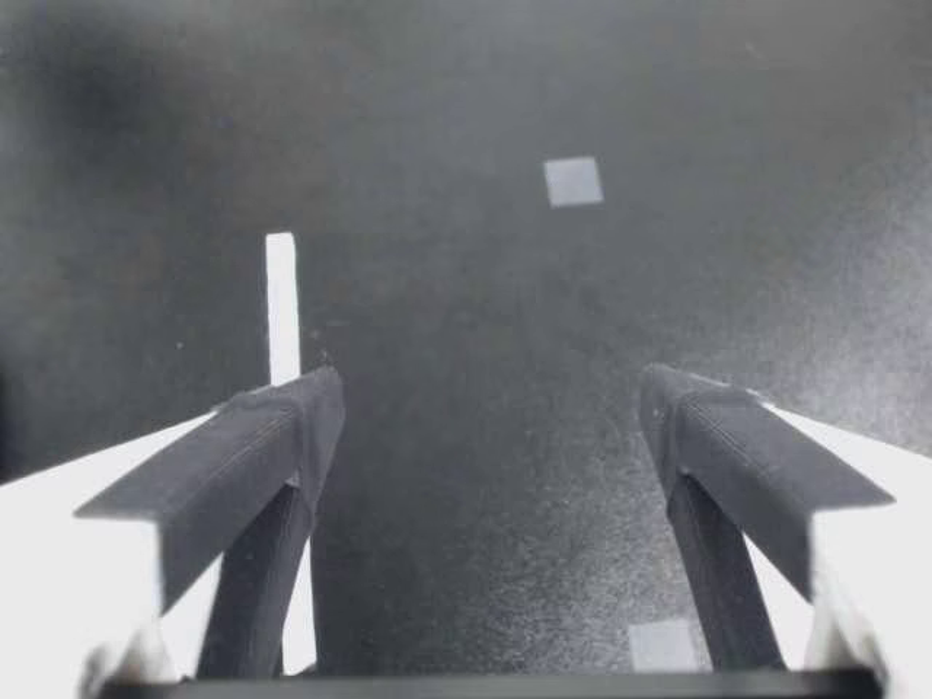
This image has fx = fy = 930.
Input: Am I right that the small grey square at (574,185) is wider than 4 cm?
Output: No
